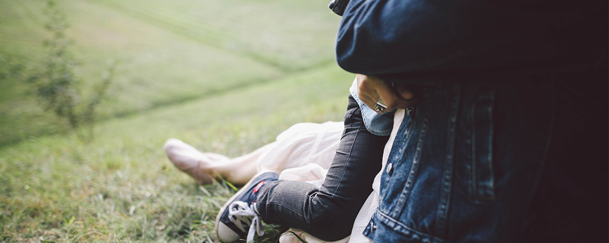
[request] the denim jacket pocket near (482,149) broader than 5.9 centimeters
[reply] Nope.
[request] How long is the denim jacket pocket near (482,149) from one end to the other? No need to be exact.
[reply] 20 centimeters.
